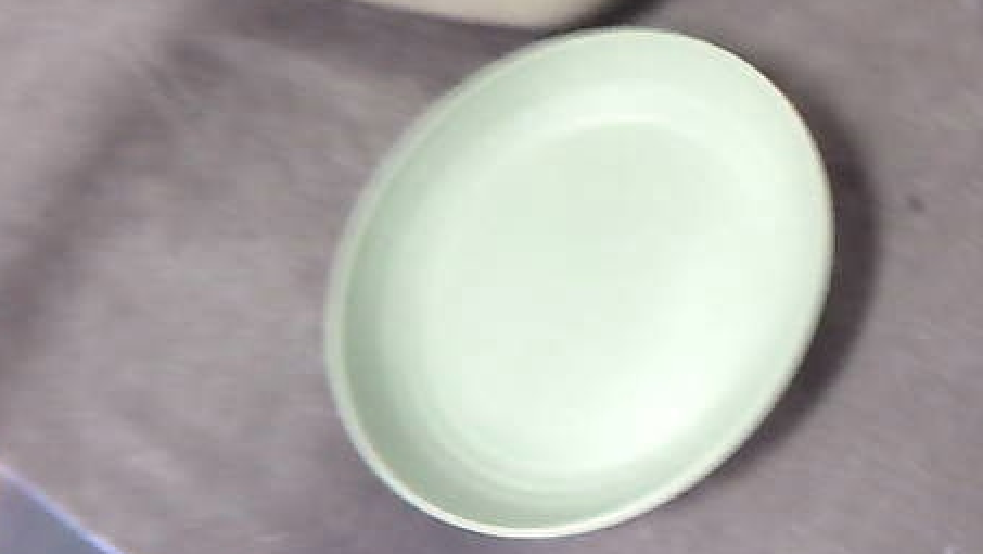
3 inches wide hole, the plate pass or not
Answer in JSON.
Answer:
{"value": false}
